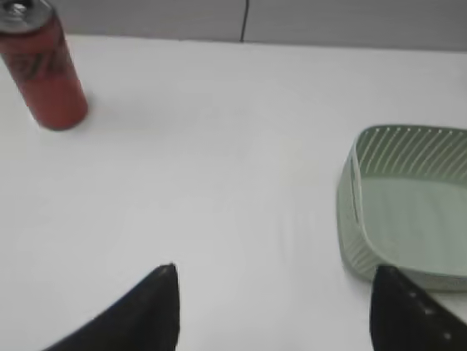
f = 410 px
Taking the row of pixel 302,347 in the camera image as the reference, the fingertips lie above it.
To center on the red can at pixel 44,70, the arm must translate left.
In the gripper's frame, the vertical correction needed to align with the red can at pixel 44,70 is 3.3 cm up.
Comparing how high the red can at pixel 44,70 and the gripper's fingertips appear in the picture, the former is higher.
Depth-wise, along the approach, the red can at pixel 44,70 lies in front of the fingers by 32.5 cm.
